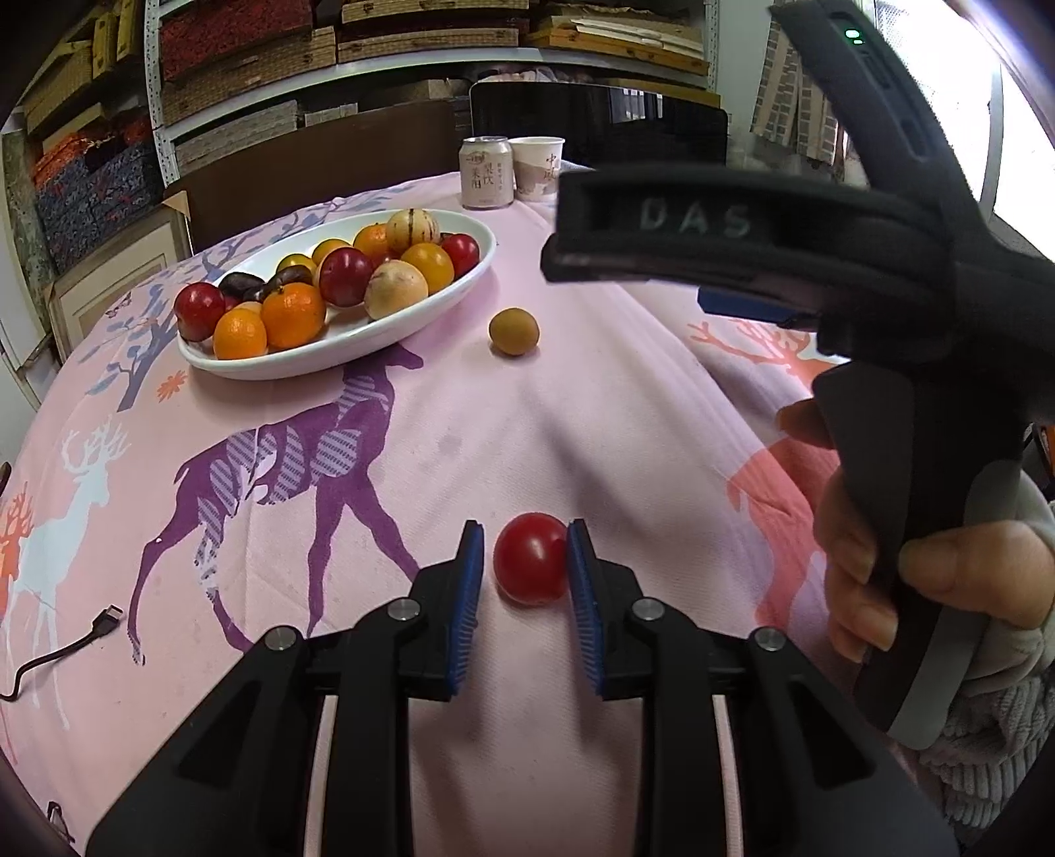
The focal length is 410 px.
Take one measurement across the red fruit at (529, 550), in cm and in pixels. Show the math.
Actual span ≈ 3.3 cm
Edge pixels: (529, 512), (530, 608)
Span in the image = √((530 - 529)² + (608 - 512)²) = 96 px
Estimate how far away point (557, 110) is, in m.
2.063
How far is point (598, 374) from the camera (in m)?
0.218
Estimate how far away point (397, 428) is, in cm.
19.3
